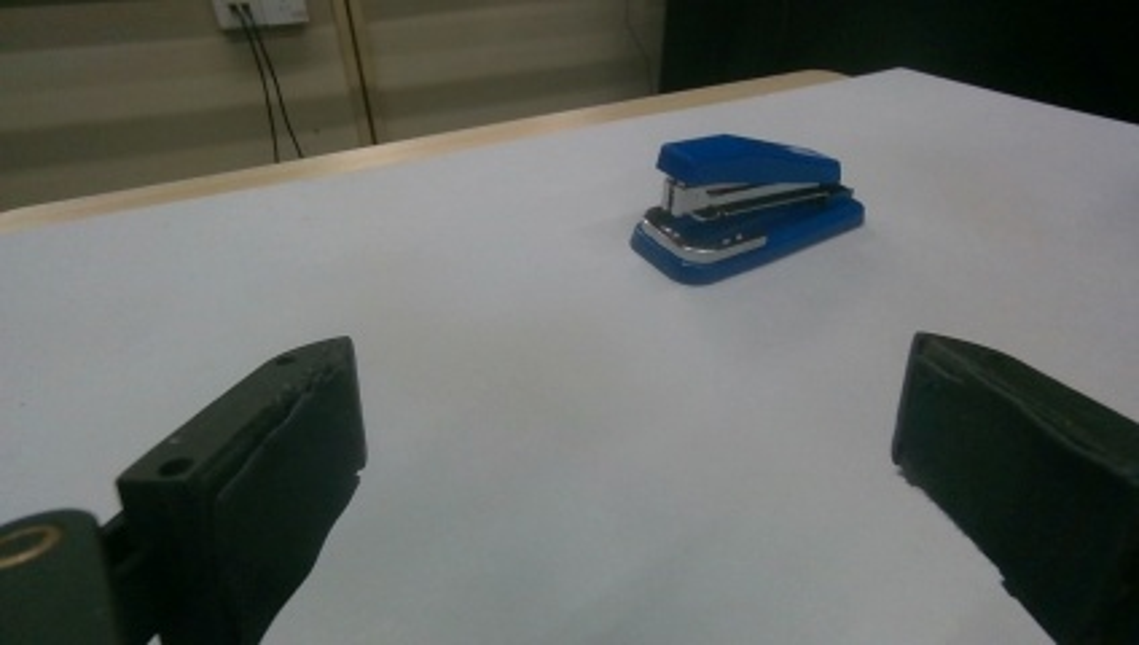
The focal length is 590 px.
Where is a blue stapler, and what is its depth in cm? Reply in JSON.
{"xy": [756, 200], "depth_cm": 29.8}
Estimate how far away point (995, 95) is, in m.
0.53
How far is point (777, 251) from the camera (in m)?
0.30
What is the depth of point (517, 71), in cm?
156.8
